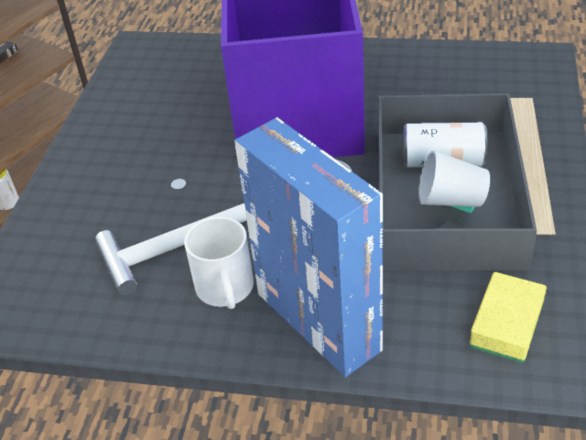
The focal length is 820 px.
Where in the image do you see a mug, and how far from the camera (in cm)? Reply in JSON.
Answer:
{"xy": [222, 271], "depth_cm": 103.7}

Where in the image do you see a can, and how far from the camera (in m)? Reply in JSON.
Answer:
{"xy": [445, 141], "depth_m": 1.217}

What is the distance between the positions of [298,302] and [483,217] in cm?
33.4

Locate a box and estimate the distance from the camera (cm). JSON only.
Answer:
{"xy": [314, 242], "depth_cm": 88.5}

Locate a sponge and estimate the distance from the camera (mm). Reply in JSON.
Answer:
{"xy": [507, 317], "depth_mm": 1007}

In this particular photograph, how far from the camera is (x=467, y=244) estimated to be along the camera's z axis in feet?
3.535

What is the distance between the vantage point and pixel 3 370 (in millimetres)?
2219

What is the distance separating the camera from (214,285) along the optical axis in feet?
3.509

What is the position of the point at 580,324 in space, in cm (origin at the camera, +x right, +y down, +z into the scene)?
(36.1, 13.1, 103.4)

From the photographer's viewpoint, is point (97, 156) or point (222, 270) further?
point (97, 156)

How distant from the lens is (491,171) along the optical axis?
4.091 ft

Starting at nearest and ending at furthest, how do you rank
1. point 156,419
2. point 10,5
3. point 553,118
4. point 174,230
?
1. point 174,230
2. point 553,118
3. point 156,419
4. point 10,5

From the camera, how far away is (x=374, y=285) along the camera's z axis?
0.931m

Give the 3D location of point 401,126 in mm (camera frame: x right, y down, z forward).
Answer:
(174, -149, 1320)

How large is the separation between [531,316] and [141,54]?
916 mm

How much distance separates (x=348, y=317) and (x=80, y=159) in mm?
624

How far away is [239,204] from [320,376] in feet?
1.107

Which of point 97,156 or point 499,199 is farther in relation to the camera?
point 97,156

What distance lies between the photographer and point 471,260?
109.8cm

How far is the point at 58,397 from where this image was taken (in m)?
2.143

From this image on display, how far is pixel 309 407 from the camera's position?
2.065 m
